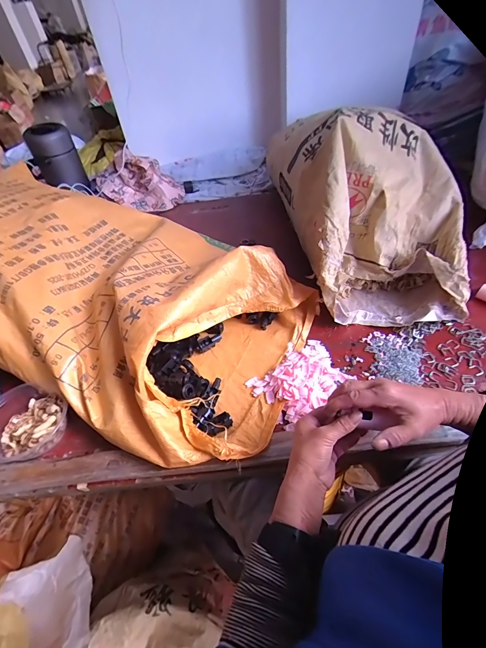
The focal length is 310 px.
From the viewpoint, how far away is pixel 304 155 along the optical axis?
71.6 centimetres

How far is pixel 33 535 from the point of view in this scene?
0.780 meters

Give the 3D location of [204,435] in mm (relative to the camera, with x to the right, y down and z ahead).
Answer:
(-55, 160, 440)

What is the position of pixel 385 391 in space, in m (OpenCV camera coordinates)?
(0.163, 0.077, 0.351)

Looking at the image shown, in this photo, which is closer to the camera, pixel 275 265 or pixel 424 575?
pixel 424 575

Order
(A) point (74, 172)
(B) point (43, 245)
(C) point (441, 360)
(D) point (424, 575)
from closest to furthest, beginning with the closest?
(D) point (424, 575)
(C) point (441, 360)
(B) point (43, 245)
(A) point (74, 172)

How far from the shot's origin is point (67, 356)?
506 millimetres

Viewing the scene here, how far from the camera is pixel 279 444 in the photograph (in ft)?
1.529

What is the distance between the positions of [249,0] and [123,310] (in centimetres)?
127.3

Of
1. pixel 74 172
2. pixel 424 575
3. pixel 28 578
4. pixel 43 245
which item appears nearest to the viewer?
pixel 424 575

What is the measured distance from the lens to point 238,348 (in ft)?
2.046

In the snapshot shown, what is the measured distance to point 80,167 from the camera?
1078 millimetres

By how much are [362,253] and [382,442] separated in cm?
46.7

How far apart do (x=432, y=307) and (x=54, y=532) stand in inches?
39.73

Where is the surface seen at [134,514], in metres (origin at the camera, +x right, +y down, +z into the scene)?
(-0.305, 0.533, 0.854)

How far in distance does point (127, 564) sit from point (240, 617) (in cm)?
68.5

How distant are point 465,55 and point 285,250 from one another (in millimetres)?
869

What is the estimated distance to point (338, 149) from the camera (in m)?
0.604

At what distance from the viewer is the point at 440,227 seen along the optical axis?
66.4cm

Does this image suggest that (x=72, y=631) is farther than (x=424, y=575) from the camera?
Yes

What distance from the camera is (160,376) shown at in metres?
0.551

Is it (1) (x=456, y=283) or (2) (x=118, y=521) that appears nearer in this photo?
(1) (x=456, y=283)

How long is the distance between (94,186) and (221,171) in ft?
1.533
